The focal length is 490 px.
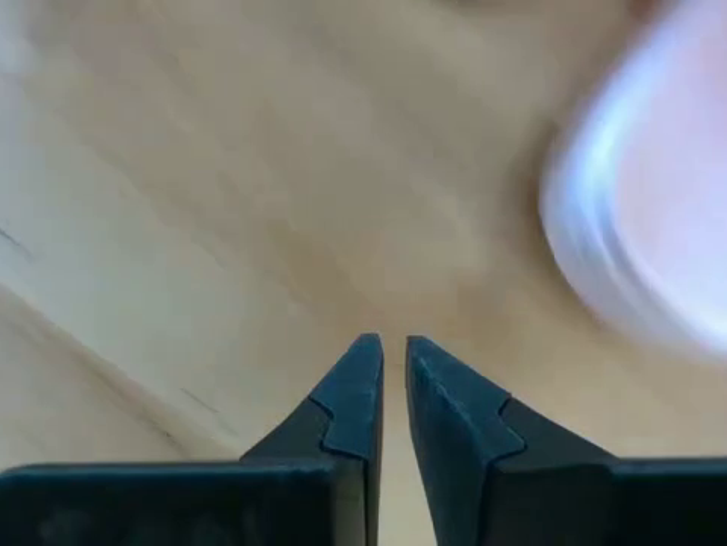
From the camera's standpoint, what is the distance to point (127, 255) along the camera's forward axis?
0.445 ft

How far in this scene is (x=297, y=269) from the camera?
5.59 inches

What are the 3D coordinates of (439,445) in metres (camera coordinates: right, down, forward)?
(0.012, 0.027, 0.078)

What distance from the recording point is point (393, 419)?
147 millimetres

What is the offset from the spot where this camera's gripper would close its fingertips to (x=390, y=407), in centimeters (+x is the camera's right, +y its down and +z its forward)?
(-0.2, 2.1, 3.8)

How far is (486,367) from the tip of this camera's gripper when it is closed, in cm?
5.1

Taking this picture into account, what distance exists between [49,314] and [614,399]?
0.555 feet

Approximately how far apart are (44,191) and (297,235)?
69 millimetres

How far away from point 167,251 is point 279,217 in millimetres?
32

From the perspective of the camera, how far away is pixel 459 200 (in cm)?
14.8

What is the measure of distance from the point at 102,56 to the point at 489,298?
129 millimetres

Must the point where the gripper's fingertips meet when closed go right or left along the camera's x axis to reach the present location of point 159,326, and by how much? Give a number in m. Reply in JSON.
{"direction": "left", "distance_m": 0.067}

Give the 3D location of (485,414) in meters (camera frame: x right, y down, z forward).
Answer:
(0.017, 0.020, 0.069)

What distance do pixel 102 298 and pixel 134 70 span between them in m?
0.06

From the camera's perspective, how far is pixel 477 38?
147 millimetres

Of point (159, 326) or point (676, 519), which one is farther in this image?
point (159, 326)

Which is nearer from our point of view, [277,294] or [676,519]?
[676,519]

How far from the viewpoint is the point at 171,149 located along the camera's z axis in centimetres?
13.6

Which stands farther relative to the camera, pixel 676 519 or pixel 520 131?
pixel 520 131

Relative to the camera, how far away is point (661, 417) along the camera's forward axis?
15.8 cm

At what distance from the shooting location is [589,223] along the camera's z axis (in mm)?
141

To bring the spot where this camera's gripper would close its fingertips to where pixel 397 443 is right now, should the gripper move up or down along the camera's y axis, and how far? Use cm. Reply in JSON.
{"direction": "down", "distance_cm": 3.2}

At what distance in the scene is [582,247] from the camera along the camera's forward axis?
0.14 meters

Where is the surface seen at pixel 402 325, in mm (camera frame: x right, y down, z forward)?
(11, 15, 147)
